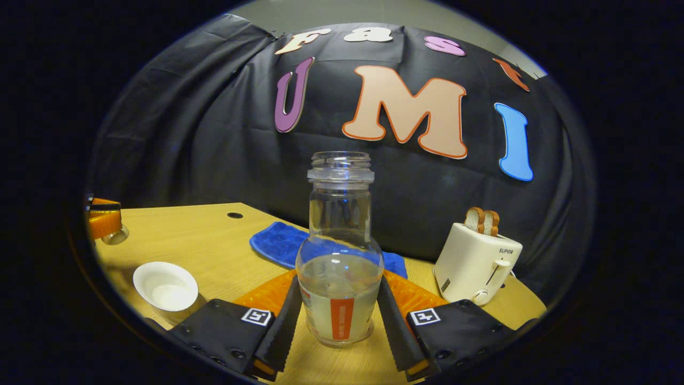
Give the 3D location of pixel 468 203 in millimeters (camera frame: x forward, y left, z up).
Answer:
(375, -349, -22)

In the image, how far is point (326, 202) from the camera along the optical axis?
0.09m

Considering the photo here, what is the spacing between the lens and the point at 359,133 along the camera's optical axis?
0.46 m

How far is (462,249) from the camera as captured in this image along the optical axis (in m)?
0.25

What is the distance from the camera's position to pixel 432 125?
1.272ft

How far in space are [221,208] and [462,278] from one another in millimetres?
791

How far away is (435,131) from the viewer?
0.39 m

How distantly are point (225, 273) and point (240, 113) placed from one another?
0.78 meters

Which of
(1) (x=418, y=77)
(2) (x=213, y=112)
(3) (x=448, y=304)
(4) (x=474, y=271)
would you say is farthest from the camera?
(2) (x=213, y=112)

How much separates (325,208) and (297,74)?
69.1 cm

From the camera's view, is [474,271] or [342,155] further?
[474,271]

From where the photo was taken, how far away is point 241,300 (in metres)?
0.07

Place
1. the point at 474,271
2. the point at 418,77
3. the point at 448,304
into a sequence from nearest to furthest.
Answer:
the point at 448,304, the point at 474,271, the point at 418,77

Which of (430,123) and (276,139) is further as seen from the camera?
(276,139)

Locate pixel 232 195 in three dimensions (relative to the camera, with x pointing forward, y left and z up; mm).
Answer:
(679, 516, 8)

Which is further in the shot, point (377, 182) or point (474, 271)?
point (377, 182)

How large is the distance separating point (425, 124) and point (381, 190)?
9.84 inches

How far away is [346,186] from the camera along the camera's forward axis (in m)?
0.09

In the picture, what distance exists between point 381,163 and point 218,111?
31.71 inches

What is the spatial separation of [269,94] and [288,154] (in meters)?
0.36

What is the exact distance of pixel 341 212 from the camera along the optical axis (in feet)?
0.30

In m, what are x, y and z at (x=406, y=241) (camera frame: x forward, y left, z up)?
(0.452, -0.185, -0.146)

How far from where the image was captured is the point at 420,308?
72 millimetres
